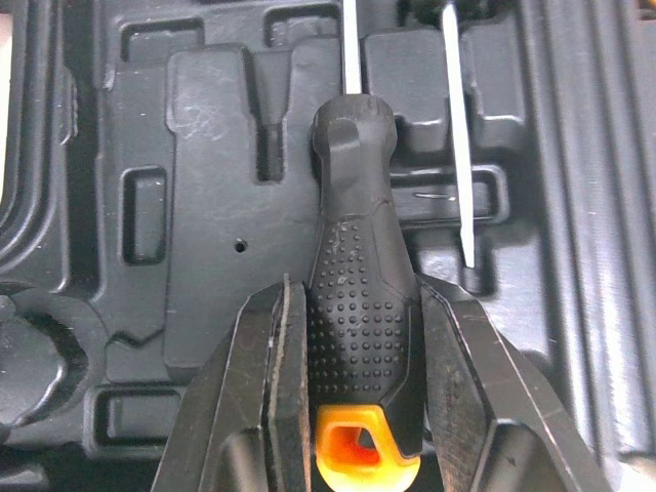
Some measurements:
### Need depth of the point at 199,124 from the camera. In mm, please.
About 115 millimeters from the camera.

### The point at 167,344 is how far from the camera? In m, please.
That's 0.107 meters.

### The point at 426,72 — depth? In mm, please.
About 110 millimeters from the camera.

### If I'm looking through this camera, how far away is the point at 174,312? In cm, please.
I'd say 10.8 centimeters.

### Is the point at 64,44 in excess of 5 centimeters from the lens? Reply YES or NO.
YES.

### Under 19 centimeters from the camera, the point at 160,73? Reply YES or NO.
YES.

